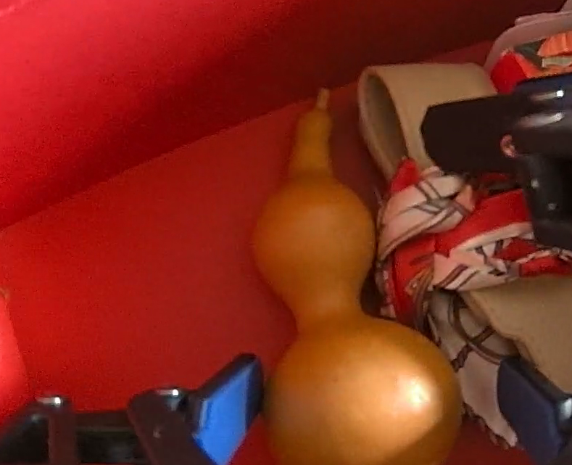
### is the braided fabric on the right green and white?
No, the braided fabric is red and white with dark lines.

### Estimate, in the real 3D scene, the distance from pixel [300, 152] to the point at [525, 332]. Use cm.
Close to 8.5 centimetres.

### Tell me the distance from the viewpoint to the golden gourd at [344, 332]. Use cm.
12.9 centimetres from the camera.

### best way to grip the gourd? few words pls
Gently, around its narrow waist

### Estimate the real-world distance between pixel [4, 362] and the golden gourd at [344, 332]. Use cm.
Around 12.4 centimetres.

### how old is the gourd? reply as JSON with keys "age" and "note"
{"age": null, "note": "can't tell from the photo"}

